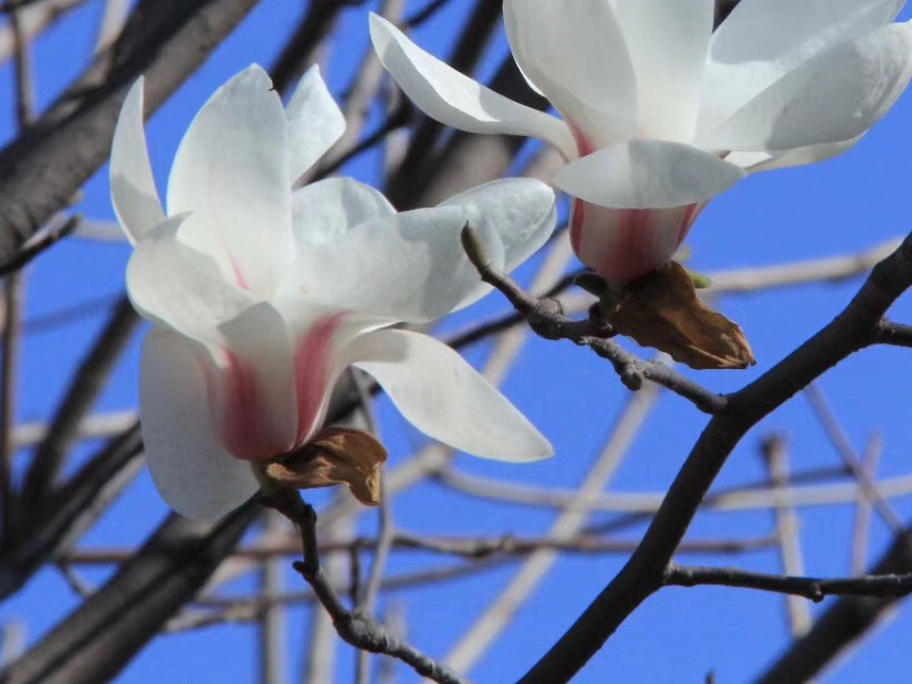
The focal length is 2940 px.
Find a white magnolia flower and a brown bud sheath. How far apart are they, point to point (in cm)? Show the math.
White magnolia flower: at (675, 69), depth ≈ 67.2 cm
Brown bud sheath: at (677, 322), depth ≈ 69.1 cm
Gap in the image plane ≈ 5.9 cm
Depth gap = 69.1 - 67.2 = 1.9 cm
Distance = √(gap in the image plane² + depth gap²) = √(5.9² + 1.9²) = 6.2 cm
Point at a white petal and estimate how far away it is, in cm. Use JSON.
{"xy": [664, 4], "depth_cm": 67.2}
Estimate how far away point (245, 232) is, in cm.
68.1
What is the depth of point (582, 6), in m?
0.66
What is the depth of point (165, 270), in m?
0.66
